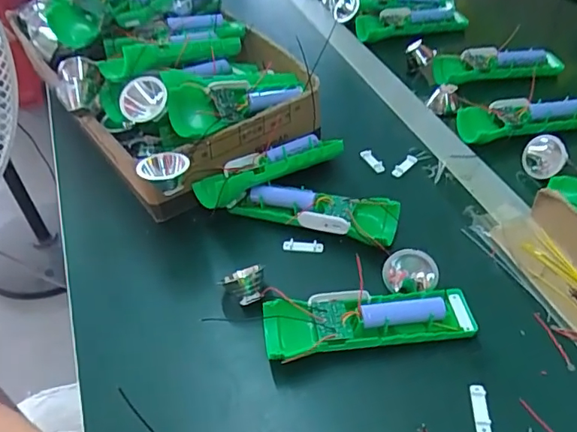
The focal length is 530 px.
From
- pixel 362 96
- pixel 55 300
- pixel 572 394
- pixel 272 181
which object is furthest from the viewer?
pixel 55 300

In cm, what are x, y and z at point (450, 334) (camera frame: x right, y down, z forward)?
(12.7, 9.3, 41.2)

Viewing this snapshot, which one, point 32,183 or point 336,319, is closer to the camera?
point 336,319

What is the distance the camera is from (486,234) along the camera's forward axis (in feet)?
1.67

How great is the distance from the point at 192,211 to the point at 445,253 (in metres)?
0.25

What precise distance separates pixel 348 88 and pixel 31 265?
4.172 feet

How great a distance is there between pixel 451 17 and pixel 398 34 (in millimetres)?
94

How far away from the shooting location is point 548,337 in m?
0.42

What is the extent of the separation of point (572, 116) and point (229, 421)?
530mm

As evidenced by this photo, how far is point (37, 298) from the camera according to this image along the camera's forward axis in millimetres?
1461

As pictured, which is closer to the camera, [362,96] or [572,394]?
[572,394]

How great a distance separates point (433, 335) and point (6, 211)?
1473 mm

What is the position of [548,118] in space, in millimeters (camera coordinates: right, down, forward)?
(304, -113, 630)

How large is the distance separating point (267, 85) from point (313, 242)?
184 mm

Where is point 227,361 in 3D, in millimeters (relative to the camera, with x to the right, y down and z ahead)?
(-49, 118, 422)

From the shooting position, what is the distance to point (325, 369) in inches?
16.01

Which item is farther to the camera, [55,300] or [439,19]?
[55,300]

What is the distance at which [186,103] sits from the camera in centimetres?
51.7

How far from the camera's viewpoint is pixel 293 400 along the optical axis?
393 mm

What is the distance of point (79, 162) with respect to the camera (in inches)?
25.39

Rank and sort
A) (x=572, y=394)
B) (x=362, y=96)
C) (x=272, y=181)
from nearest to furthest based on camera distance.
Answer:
(x=572, y=394), (x=272, y=181), (x=362, y=96)

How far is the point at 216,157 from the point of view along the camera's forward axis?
1.730 ft

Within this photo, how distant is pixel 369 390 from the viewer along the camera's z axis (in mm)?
392
